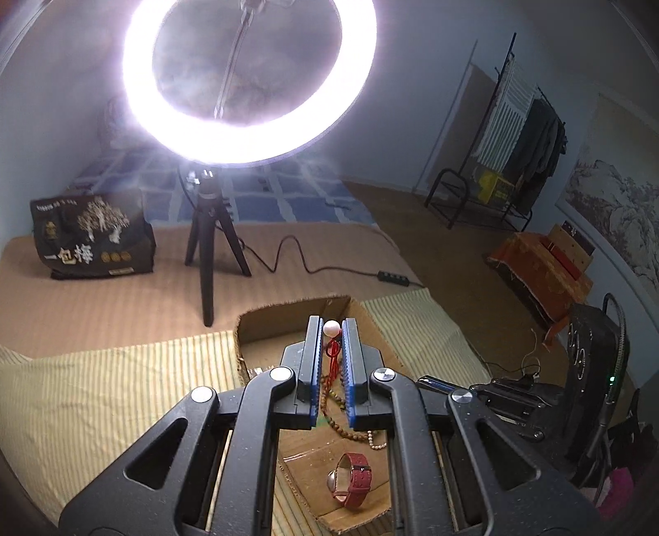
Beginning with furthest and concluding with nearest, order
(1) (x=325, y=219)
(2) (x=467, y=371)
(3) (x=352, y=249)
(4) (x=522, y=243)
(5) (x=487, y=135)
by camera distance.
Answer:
(5) (x=487, y=135) > (4) (x=522, y=243) > (1) (x=325, y=219) > (3) (x=352, y=249) > (2) (x=467, y=371)

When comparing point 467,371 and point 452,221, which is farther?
point 452,221

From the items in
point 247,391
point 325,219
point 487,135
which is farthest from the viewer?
point 487,135

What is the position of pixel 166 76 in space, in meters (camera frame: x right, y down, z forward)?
(-0.167, -0.188, 0.166)

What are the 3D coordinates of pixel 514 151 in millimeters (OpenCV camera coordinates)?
(1599, -944, 1627)

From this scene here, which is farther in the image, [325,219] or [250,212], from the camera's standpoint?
[325,219]

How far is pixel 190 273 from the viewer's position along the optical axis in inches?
14.98

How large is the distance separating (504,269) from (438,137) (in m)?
1.20

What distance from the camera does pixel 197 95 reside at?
7.50 inches

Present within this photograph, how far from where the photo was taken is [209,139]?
21.8cm

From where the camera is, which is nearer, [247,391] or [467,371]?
[247,391]

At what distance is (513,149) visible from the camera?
5.298ft

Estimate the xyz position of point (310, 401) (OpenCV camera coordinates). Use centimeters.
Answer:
(-0.6, 4.4, 7.1)

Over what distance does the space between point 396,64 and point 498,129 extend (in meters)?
0.90

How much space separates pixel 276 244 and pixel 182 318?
24.3 centimetres

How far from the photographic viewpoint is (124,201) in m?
0.27

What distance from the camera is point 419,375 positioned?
1.136ft

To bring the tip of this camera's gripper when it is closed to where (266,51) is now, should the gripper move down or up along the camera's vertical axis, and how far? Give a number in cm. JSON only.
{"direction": "up", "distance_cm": 22.9}

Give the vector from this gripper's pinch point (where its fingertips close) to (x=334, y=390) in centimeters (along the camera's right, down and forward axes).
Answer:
(0.6, 12.9, 16.2)

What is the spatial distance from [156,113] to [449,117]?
2.20 m

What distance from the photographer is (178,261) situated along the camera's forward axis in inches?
15.38

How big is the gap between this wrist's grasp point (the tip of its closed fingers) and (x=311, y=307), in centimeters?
20.6

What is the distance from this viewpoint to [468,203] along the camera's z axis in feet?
7.24

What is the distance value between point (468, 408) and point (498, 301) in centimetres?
146.5

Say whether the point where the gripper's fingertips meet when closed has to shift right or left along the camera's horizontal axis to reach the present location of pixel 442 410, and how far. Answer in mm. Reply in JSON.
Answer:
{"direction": "right", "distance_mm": 33}

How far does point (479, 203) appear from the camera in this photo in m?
1.83

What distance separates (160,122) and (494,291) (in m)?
1.60
